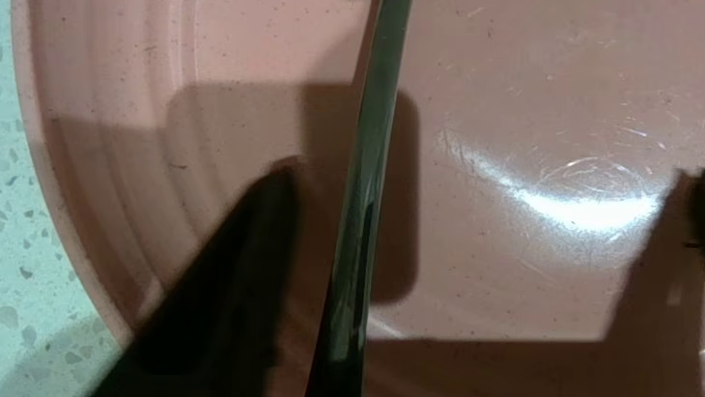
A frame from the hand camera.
Depth reading at the surface at [232, 50]? Reply in plain English.
Depth: 11.9 cm.
If I'm looking through this camera, how far away is the surface at [677, 374]? Reply in plain English.
Looks like 11.0 cm.
Checking: how far is the surface at [575, 109] from my camera right now? Reply in plain English.
About 11.4 cm.
How far back from the lens is the surface at [478, 239]? Reply in plain English.
It's about 11.6 cm away.
